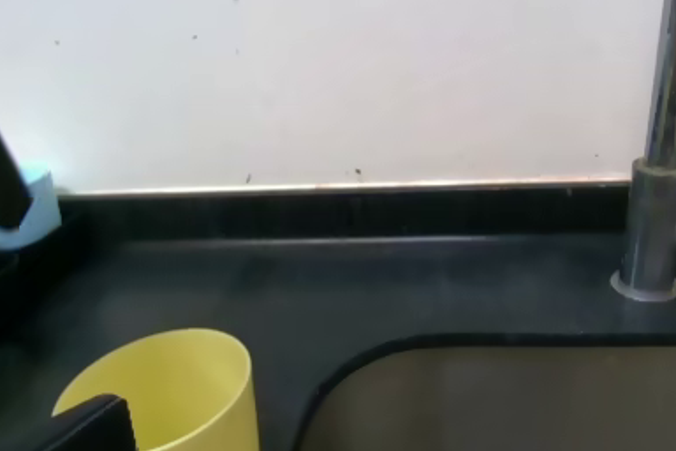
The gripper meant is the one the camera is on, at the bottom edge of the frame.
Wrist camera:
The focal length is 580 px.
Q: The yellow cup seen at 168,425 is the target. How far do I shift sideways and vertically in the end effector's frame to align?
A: 11.7 cm to the left; 12.9 cm down
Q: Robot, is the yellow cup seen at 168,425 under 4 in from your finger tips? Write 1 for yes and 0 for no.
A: 0
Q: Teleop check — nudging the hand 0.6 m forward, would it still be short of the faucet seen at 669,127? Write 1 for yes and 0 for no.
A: 0
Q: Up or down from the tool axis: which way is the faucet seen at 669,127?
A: down
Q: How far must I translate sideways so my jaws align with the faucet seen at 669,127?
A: 16.3 cm to the right
